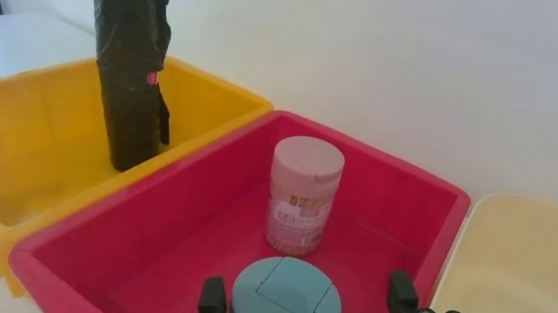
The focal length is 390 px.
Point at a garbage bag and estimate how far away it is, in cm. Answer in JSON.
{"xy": [129, 1], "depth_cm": 26.2}
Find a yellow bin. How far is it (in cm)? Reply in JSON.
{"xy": [42, 166], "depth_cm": 33.7}
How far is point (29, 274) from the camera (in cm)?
17.7
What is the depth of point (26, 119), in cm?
33.1
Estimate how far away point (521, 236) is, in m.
0.296
